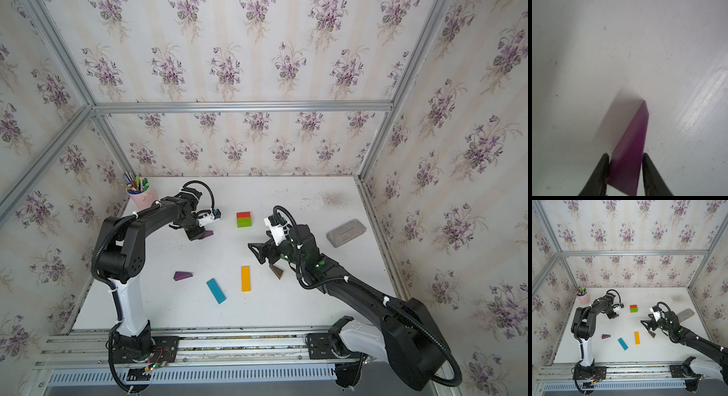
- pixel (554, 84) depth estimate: 92mm
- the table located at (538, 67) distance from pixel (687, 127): 135mm
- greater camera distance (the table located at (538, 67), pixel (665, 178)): pixel (665, 178)
